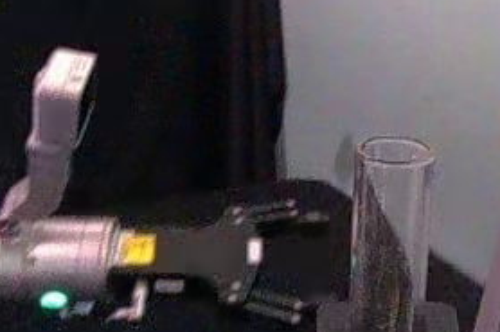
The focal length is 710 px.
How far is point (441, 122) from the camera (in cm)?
77.0
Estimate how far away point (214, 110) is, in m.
1.144
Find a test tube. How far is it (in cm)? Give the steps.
Position in the image: (400, 279)
Opposite edges: (350, 299), (415, 303)
Span in pixels = sqrt((415 - 350)^2 + (303 - 299)^2) = 65 px
Physical span ≈ 1.3 cm
Distance = focal length * physical span / span in pixels = 710 * 1.3 / 65 = 14.2 cm
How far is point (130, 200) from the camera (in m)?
1.105
